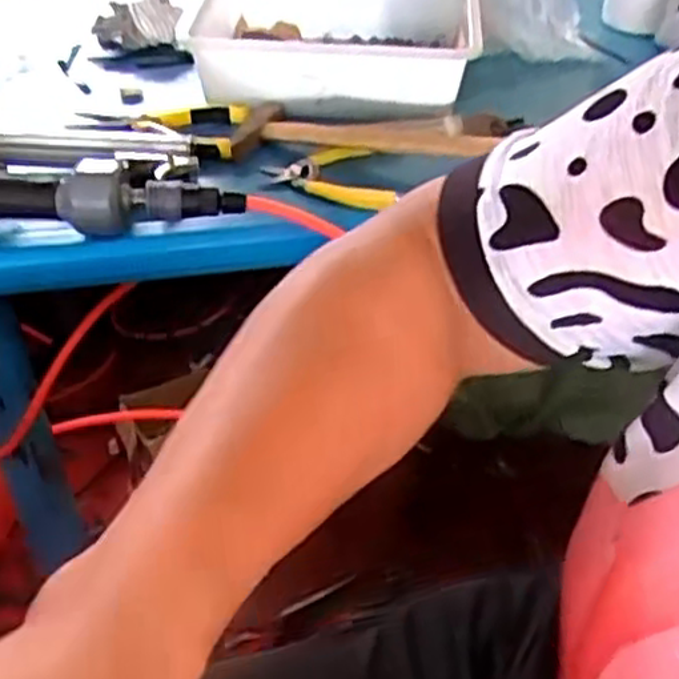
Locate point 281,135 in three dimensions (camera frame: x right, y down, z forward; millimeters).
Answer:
(-51, -179, 768)

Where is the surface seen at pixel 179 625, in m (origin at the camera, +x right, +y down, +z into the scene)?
(-0.038, 0.068, 0.211)

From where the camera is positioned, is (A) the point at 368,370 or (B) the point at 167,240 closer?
(A) the point at 368,370

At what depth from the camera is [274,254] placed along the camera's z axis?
687 millimetres

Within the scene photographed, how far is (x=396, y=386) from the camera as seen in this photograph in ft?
1.001

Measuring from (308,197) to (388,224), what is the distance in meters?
0.375

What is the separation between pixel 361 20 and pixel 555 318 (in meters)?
0.709

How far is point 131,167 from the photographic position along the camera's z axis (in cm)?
69.7

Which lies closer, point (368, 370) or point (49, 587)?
point (49, 587)

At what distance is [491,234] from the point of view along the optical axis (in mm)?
295

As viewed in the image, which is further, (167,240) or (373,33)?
(373,33)

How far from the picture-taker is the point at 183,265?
0.672m

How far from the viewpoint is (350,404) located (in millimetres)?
292

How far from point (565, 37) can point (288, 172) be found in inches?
16.31

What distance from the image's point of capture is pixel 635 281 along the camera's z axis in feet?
0.892

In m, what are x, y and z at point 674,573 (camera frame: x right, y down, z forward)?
(0.092, 0.064, 0.243)

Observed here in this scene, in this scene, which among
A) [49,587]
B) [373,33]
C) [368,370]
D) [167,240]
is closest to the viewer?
[49,587]

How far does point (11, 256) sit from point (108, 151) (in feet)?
0.429

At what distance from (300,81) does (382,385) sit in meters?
0.547

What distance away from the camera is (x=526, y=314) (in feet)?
0.990

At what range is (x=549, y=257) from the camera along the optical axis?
283 millimetres

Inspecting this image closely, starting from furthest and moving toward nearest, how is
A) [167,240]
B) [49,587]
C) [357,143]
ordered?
1. [357,143]
2. [167,240]
3. [49,587]

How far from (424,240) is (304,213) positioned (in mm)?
352
